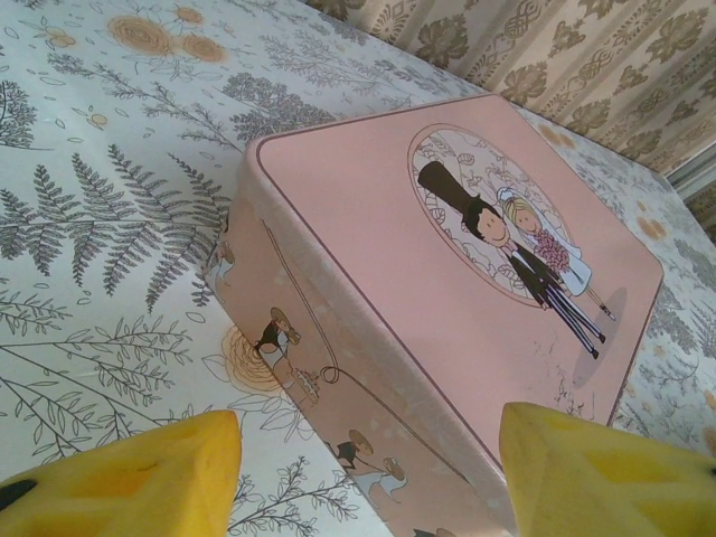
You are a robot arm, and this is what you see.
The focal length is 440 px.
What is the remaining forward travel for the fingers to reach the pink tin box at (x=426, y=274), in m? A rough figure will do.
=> 0.08 meters
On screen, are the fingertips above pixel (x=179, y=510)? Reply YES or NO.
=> YES
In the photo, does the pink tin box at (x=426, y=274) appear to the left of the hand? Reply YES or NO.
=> NO
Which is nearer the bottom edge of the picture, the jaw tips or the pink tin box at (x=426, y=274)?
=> the jaw tips
